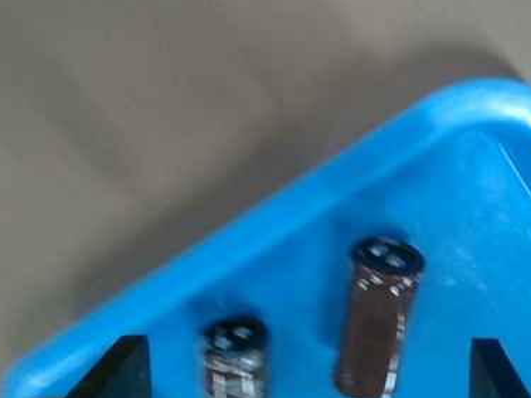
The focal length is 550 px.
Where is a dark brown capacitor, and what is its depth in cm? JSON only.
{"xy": [388, 266], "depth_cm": 20.4}
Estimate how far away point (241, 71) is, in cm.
20.9
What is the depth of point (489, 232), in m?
0.224
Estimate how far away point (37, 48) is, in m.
0.209
